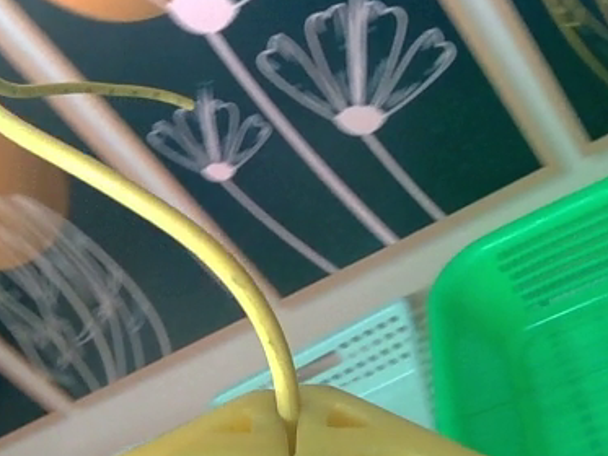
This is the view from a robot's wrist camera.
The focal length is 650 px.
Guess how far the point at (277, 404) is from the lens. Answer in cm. 8.5
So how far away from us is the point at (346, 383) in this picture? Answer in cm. 69.1
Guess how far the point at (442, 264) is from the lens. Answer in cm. 66.4
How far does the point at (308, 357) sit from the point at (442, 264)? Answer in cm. 16.8
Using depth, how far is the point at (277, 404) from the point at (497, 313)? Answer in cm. 55.7
